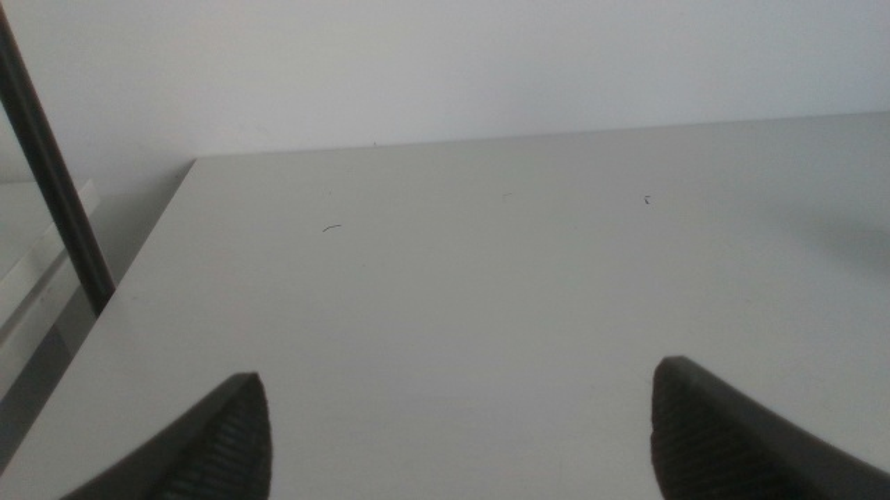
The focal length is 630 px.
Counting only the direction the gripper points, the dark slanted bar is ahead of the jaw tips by 293mm.
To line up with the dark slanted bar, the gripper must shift left.
